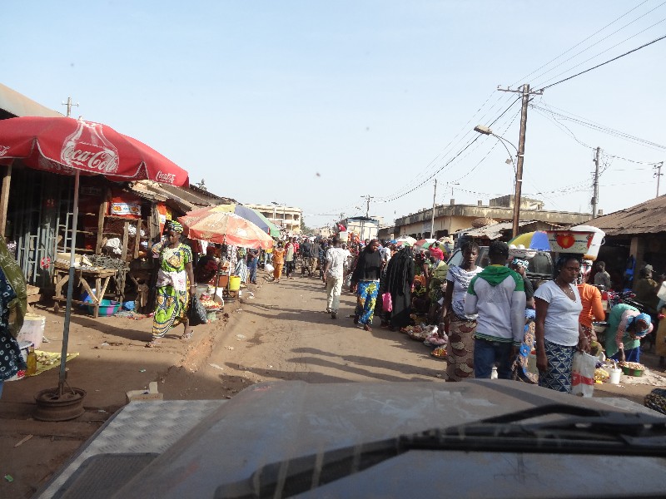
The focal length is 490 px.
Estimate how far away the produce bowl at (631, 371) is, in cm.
777.7
